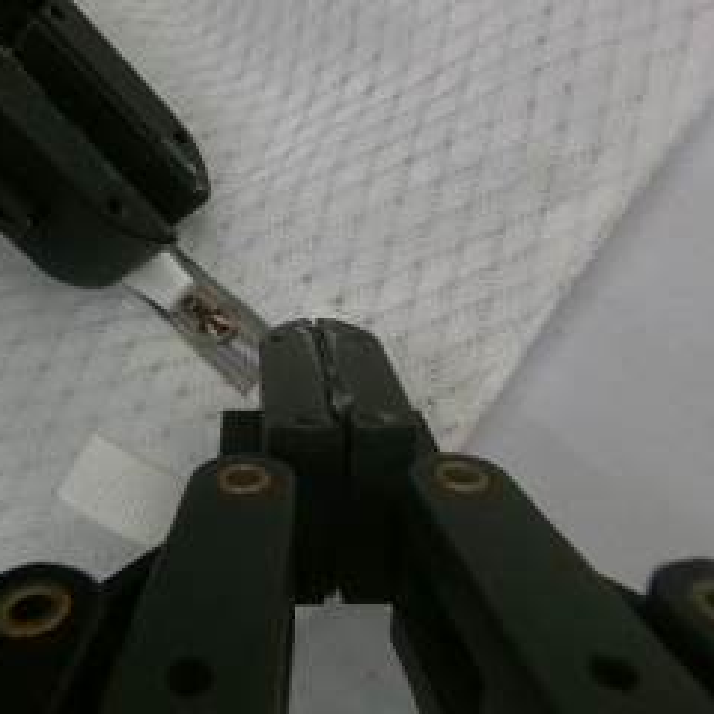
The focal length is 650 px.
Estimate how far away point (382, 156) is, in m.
0.129
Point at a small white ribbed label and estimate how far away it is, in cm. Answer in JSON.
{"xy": [120, 483], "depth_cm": 11.2}
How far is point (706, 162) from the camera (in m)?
0.120
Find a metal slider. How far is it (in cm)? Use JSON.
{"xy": [209, 313], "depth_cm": 12.0}
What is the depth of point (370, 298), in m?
0.119
